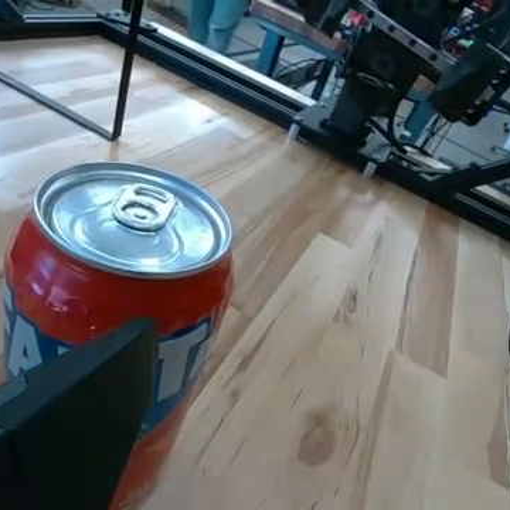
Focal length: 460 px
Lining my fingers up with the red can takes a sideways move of 54 mm to the left.
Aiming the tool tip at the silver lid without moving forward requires 56 mm to the left and 22 mm up.
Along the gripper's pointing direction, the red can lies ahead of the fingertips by 13 mm.
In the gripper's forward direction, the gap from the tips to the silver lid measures 28 mm.
